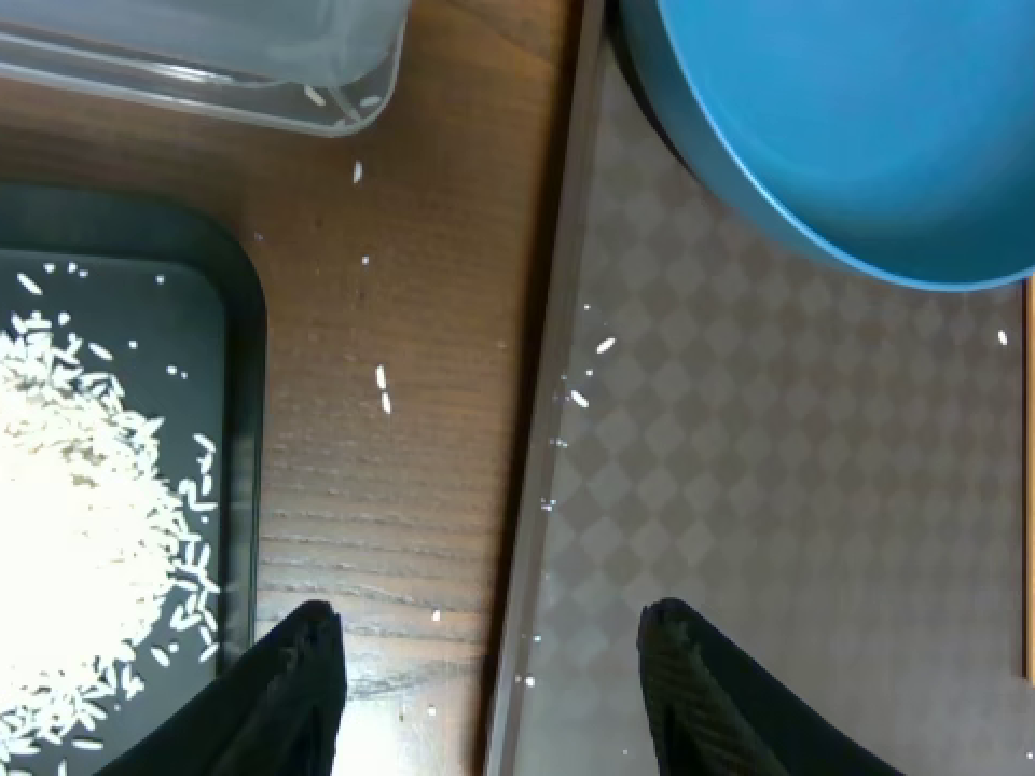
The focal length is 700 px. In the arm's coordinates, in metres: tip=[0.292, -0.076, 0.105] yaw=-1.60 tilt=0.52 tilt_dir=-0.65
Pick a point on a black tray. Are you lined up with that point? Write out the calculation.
Black tray: at (162, 292)
Going straight down, the gripper lands at: (354, 488)
Offset right in the picture ~ -0.051 m
Offset up in the picture ~ 0.056 m
Picture right, in the arm's axes = (cos(yaw), sin(yaw)) = (cos(-1.60), sin(-1.60)) = (-0.029, -1.000)
Picture up, in the arm's axes = (-sin(yaw), cos(yaw)) = (1.000, -0.029)
Move = offset right * picture right + offset up * picture up = -0.051 * (-0.029, -1.000) + 0.056 * (1.000, -0.029) = (0.057, 0.049) m
Target = tip + move = (0.292, -0.076) + (0.057, 0.049) = (0.349, -0.027) m
Distance to move = sqrt(0.057**2 + 0.049**2) = 0.075 m
Lined up (within 0.02 m)? 0.075 >= 0.02, so no
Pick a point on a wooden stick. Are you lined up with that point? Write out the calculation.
Wooden stick: at (1033, 386)
Going straight down, the gripper lands at: (354, 488)
Offset right in the picture ~ 0.268 m
Offset up in the picture ~ 0.031 m
Picture right, in the arm's axes = (cos(yaw), sin(yaw)) = (cos(-1.60), sin(-1.60)) = (-0.029, -1.000)
Picture up, in the arm's axes = (-sin(yaw), cos(yaw)) = (1.000, -0.029)
Move = offset right * picture right + offset up * picture up = 0.268 * (-0.029, -1.000) + 0.031 * (1.000, -0.029) = (0.023, -0.269) m
Target = tip + move = (0.292, -0.076) + (0.023, -0.269) = (0.315, -0.345) m
Distance to move = sqrt(0.023**2 + (-0.269)**2) = 0.270 m
Lined up (within 0.02 m)? 0.270 >= 0.02, so no
